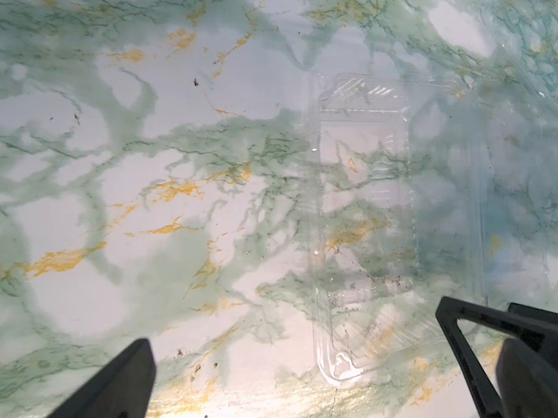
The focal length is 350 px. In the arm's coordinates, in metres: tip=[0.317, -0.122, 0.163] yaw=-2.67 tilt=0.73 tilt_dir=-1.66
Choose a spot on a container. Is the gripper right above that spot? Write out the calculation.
Container: pixel (397, 168)
Where the gripper would land: (219, 271)
Error right in the image ≈ 0.143 m
Error up in the image ≈ 0.070 m
Image right, in the arm's axes = (cos(yaw), sin(yaw)) = (cos(-2.67), sin(-2.67)) = (-0.891, -0.454)
Image up, in the arm's axes = (-sin(yaw), cos(yaw)) = (0.454, -0.891)
Move = error right × image right + error up × image up = 0.143 × (-0.891, -0.454) + 0.070 × (0.454, -0.891) = (-0.096, -0.127) m
Goal = tip + move = (0.317, -0.122) + (-0.096, -0.127) = (0.221, -0.249) m
Length of the move = √((-0.096)² + (-0.127)²) = 0.159 m
Lined up (within 0.02 m)? 0.159 ≥ 0.02, so no
